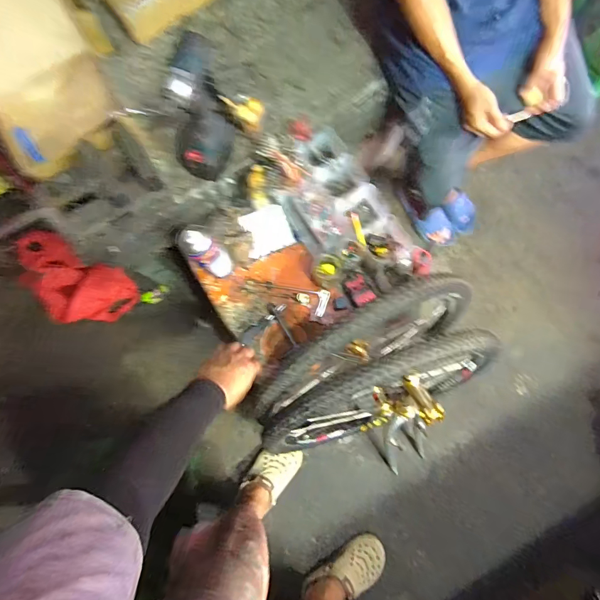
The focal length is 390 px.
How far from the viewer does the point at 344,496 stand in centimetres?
131.7

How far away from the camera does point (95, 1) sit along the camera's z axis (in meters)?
0.965

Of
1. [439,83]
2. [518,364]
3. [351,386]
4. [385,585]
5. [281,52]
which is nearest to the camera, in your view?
[351,386]

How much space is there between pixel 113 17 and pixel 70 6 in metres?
0.141

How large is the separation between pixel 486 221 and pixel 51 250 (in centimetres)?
171.0

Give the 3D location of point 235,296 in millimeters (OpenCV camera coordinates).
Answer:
(-156, -8, 942)

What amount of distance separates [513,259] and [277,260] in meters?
0.951

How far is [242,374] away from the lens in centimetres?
66.6

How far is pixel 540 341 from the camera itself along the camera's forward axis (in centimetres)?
143.8

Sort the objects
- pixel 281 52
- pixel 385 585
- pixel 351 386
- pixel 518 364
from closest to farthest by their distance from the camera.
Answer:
pixel 351 386
pixel 281 52
pixel 385 585
pixel 518 364

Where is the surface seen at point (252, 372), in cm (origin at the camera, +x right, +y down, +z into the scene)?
(-8.4, 12.8, 68.7)

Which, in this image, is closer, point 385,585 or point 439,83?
point 439,83

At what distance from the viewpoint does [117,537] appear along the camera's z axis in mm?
299

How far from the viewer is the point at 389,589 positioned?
1.253 meters

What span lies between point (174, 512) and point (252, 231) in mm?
729

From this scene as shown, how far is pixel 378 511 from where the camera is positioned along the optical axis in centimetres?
128.3

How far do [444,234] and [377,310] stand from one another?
2.610ft

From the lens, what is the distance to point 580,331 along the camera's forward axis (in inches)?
55.56

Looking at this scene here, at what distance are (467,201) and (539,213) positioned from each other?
0.327 metres

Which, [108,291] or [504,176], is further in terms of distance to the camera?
[504,176]

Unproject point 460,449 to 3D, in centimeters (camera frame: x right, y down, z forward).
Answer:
(55.1, 51.2, 133.4)

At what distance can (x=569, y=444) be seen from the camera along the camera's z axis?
1359mm

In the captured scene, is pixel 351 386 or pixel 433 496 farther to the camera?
pixel 433 496
